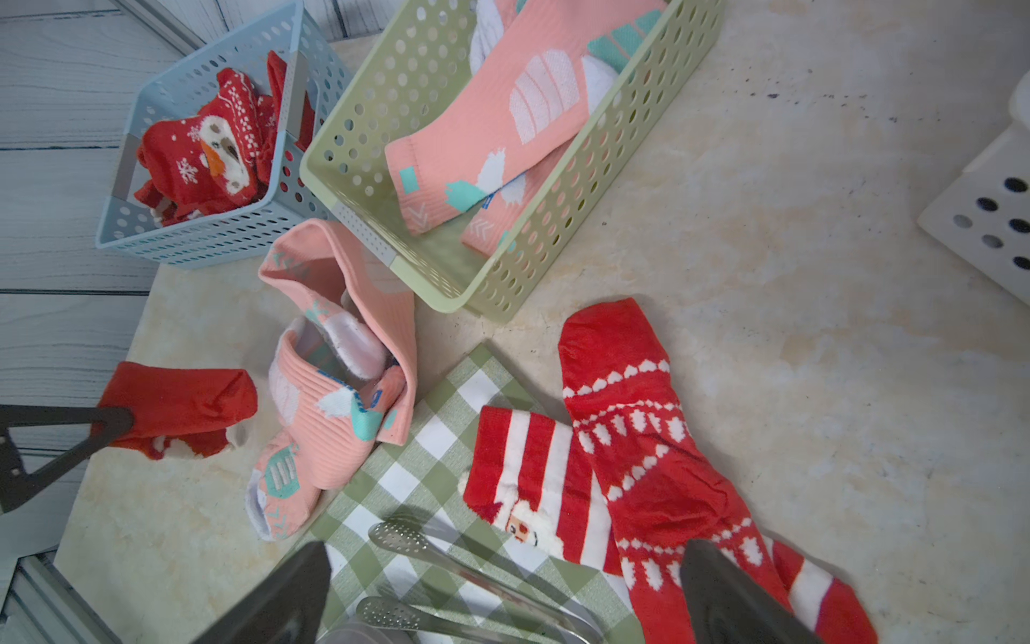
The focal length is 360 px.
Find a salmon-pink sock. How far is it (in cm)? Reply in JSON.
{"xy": [520, 110], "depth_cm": 27.0}
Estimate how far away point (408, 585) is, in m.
0.277
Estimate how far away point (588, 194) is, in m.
0.256
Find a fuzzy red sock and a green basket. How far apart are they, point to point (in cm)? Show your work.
Fuzzy red sock: at (184, 405), depth ≈ 30.0 cm
Green basket: at (413, 74), depth ≈ 31.4 cm
Gap in the image plane ≈ 32.5 cm
Depth gap = 31.4 - 30.0 = 1.4 cm
Distance = sqrt(gap in the image plane^2 + depth gap^2) = sqrt(32.5^2 + 1.4^2) = 32.5 cm
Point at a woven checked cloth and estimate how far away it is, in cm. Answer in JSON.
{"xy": [405, 481], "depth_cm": 28.2}
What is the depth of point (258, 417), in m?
0.381
